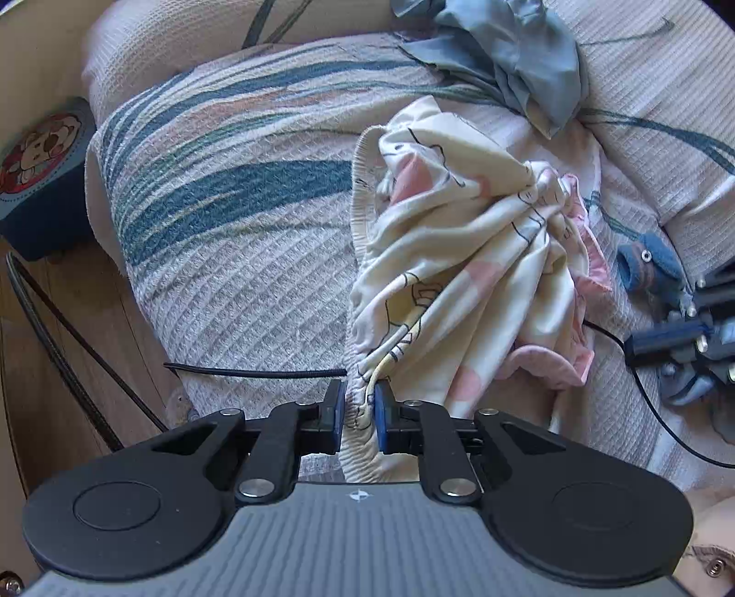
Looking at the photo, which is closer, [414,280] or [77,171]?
[414,280]

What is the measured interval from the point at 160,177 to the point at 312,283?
14.8 centimetres

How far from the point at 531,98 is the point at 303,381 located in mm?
405

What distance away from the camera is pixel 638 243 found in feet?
0.957

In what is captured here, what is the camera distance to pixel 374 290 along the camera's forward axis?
164 millimetres

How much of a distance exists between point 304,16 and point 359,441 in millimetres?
456

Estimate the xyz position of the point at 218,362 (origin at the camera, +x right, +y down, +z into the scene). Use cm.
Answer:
(-8.6, 3.2, 19.7)

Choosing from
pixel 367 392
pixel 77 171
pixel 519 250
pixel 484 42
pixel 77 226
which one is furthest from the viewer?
pixel 77 226

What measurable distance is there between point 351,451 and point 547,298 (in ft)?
0.469

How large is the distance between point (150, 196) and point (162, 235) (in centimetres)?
3.7

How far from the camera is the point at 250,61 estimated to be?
0.924 feet

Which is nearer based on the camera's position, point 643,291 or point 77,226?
point 643,291

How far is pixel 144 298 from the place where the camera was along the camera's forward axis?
221 millimetres

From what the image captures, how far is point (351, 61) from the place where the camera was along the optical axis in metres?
0.304

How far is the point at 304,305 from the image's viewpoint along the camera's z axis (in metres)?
0.199

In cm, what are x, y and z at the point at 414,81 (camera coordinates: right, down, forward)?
(6.1, -24.9, 31.5)

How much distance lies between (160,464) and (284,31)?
1.458 feet

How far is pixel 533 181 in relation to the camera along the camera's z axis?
0.632ft

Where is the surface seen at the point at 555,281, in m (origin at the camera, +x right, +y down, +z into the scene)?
(0.122, -0.017, 0.189)

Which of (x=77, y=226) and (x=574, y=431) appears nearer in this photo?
(x=574, y=431)

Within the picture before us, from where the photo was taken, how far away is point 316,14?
0.313m

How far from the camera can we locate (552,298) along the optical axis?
185 mm

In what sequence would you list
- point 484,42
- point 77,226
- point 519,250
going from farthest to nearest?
point 77,226 > point 484,42 > point 519,250
